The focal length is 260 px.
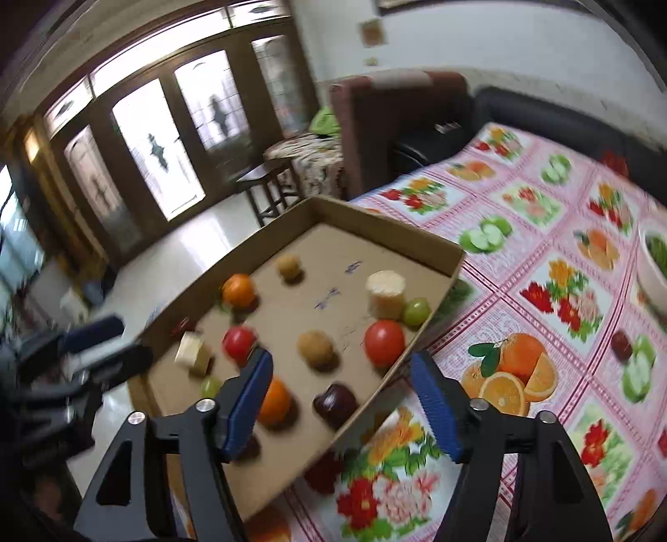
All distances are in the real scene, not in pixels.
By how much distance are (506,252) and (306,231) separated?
24.7 cm

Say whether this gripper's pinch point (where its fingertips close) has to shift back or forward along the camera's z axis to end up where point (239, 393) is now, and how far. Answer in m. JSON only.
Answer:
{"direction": "back", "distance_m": 0.043}

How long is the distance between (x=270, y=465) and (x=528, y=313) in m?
0.25

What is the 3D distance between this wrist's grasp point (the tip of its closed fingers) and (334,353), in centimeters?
7.5

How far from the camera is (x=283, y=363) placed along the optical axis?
0.663 ft

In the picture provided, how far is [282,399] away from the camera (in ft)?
0.52

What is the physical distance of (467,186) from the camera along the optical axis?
0.34 metres

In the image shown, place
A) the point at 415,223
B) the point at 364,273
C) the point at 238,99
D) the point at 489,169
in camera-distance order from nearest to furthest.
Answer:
the point at 364,273 < the point at 415,223 < the point at 489,169 < the point at 238,99

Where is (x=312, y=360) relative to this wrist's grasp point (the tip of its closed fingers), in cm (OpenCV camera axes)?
(-2.2, 1.8, 5.7)

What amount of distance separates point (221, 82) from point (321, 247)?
9.814ft

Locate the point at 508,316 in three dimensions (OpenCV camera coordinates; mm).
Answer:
(152, 27, 196)

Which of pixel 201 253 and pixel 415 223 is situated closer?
pixel 415 223

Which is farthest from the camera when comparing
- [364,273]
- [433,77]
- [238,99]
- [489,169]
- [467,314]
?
[238,99]

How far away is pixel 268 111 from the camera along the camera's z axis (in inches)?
95.36

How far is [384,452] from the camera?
14.8 cm

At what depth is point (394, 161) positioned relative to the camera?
127.3 cm

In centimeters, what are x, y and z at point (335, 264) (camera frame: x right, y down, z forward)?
(-0.5, -2.4, 27.2)

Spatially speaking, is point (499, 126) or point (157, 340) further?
point (499, 126)

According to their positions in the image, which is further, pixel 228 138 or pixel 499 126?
pixel 228 138

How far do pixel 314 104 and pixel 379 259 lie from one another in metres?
3.34

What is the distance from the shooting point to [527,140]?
33.1cm

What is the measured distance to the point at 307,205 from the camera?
0.32 meters

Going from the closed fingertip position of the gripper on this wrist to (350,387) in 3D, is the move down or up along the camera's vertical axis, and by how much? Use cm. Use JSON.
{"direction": "down", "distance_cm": 3.8}

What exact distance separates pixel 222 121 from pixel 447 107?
233.9cm

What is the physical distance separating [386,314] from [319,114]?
2643mm

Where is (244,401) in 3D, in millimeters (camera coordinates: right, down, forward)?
(-36, 43, 85)

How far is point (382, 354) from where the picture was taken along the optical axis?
17.3 cm
